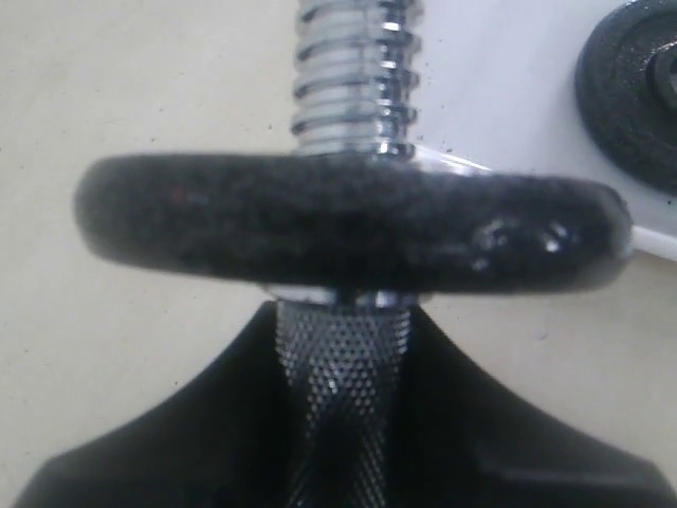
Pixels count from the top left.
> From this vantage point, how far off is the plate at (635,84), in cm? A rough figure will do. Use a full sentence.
Measured from the camera, the plate at (635,84) is 21 cm away.
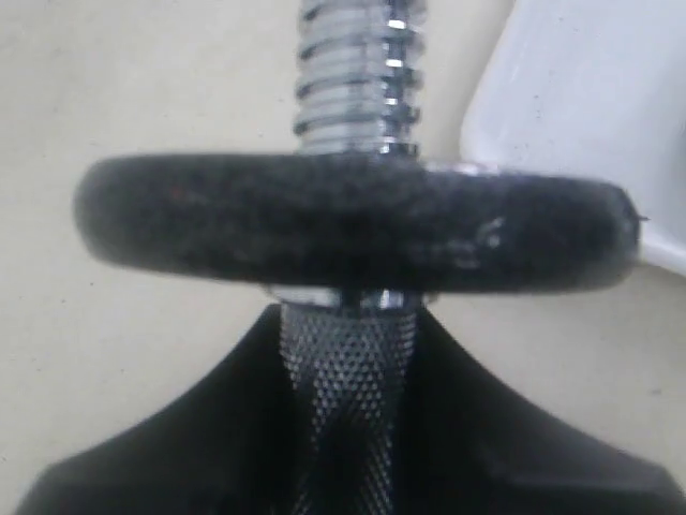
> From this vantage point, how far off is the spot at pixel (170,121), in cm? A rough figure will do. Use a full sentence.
Measured from the camera, the spot at pixel (170,121) is 24 cm away.
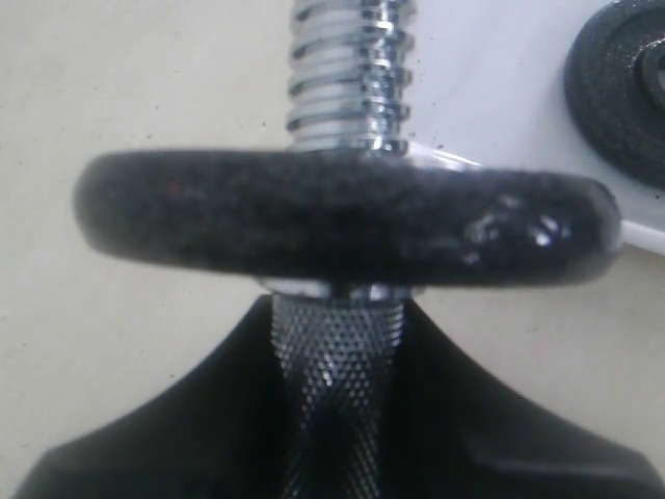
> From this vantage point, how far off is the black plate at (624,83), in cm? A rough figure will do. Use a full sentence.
Measured from the camera, the black plate at (624,83) is 21 cm away.
